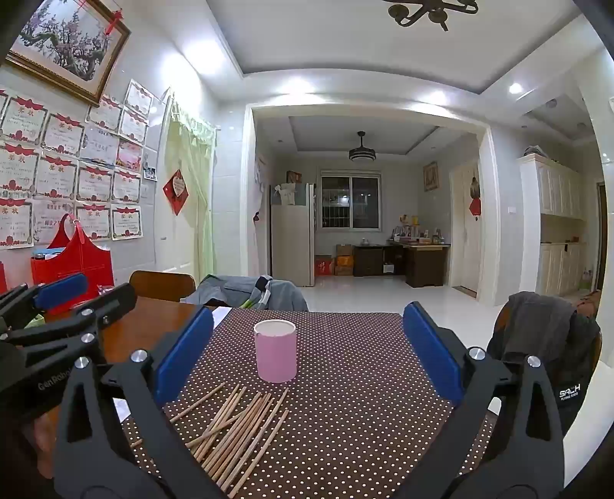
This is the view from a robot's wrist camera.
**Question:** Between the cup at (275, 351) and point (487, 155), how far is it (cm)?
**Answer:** roughly 329cm

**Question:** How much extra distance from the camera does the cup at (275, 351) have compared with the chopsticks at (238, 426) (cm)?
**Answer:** roughly 15cm

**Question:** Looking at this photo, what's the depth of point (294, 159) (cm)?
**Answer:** roughly 490cm

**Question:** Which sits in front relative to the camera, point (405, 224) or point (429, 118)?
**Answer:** point (429, 118)

